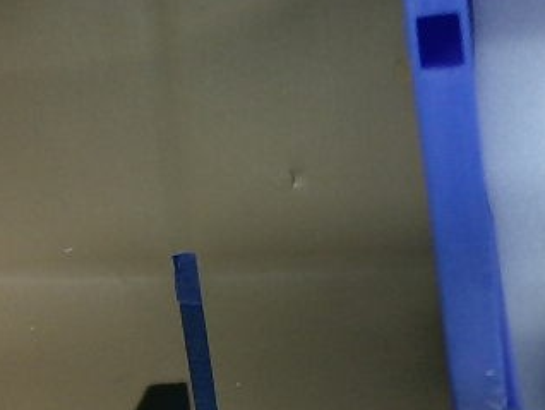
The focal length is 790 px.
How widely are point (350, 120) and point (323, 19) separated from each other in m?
0.038

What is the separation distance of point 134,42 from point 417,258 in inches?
5.26

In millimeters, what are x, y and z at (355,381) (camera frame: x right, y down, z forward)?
(34, 71, 324)

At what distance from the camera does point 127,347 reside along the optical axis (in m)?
0.342

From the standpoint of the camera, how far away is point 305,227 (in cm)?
30.6

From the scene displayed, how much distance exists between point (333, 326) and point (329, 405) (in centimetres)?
3.6

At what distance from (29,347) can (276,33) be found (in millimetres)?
173

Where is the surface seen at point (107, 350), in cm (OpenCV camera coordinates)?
(-6.8, 6.0, 34.4)

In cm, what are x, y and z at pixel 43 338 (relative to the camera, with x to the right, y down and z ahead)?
(-9.5, 5.6, 34.9)

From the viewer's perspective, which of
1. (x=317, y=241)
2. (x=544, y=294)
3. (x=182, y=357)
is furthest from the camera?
(x=182, y=357)

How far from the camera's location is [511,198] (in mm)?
263

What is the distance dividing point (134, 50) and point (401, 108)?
0.102m

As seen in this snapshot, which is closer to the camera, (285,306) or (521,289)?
(521,289)

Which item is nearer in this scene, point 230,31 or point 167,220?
point 230,31

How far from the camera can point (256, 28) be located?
0.285m

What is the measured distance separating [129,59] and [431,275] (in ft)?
0.460

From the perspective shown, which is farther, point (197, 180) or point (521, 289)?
point (197, 180)

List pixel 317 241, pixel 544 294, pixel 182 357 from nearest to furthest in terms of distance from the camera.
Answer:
pixel 544 294 < pixel 317 241 < pixel 182 357

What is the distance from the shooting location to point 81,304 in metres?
0.340

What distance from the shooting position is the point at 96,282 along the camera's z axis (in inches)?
13.17

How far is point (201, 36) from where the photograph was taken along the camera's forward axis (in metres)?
0.291

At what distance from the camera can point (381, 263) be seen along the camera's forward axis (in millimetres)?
305

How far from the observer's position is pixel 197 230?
317mm
